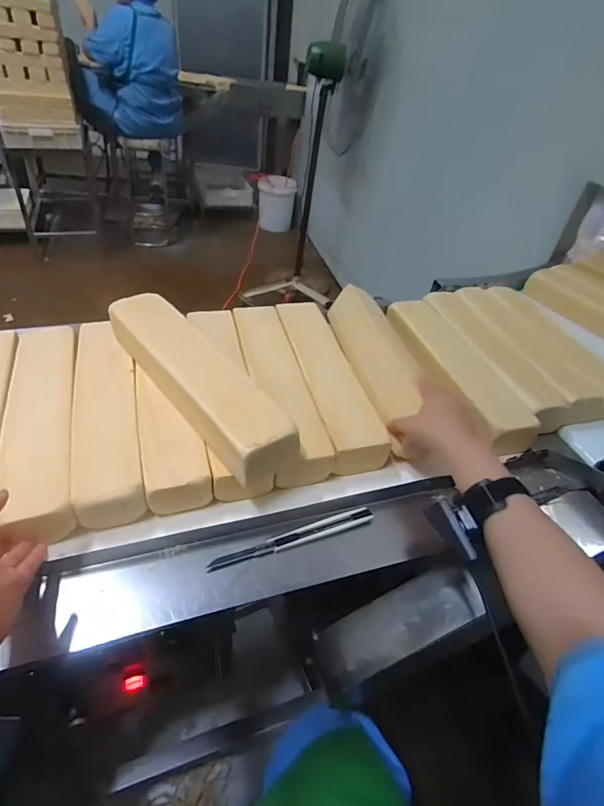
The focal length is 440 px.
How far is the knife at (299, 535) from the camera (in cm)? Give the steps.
Edges: (208, 564), (372, 513)
Physical size across the line of sight ≈ 19.4 cm
Size in the image = √((372 − 208)² + (564 − 513)²) = 172 px
Depth = focal length × physical size ÷ size in the image = 440 × 19.4 ÷ 172 = 49.6 cm
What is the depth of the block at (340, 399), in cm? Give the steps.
Edges: (307, 303), (368, 471)
Physical size across the line of sight ≈ 28.1 cm
Size in the image = √((368 − 307)² + (471 − 303)²) = 179 px
Depth = focal length × physical size ÷ size in the image = 440 × 28.1 ÷ 179 = 69.1 cm
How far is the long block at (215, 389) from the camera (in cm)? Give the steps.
Edges: (130, 297), (282, 470)
Physical size across the line of sight ≈ 30.1 cm
Size in the image = √((282 − 130)² + (470 − 297)²) = 230 px
Depth = focal length × physical size ÷ size in the image = 440 × 30.1 ÷ 230 = 57.6 cm
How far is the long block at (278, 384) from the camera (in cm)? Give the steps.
Edges: (264, 307), (309, 485)
Physical size across the line of sight ≈ 27.8 cm
Size in the image = √((309 − 264)² + (485 − 307)²) = 184 px
Depth = focal length × physical size ÷ size in the image = 440 × 27.8 ÷ 184 = 66.5 cm
